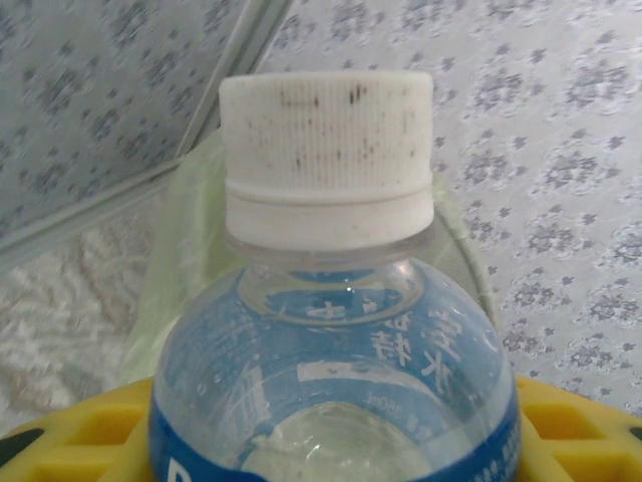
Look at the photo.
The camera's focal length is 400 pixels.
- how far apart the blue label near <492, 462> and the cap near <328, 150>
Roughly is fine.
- My estimate is 5 cm.
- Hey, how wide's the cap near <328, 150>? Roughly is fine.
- I'd say 4 cm.
